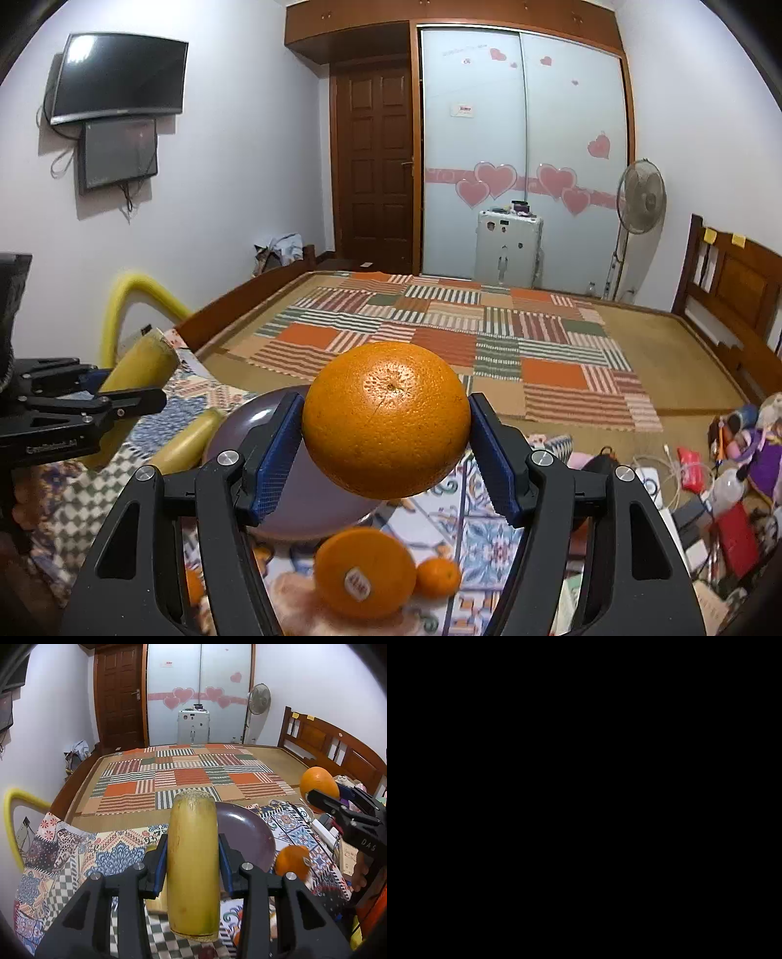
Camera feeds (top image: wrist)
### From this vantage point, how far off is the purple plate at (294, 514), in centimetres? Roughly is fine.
Approximately 20 centimetres.

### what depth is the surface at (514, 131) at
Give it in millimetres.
Approximately 1513 millimetres.

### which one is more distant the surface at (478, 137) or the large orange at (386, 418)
The surface at (478, 137).

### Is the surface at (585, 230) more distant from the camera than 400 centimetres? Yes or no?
No.

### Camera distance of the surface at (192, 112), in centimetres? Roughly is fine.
Approximately 106 centimetres.

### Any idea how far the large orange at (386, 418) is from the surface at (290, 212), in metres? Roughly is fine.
Approximately 2.43 metres.

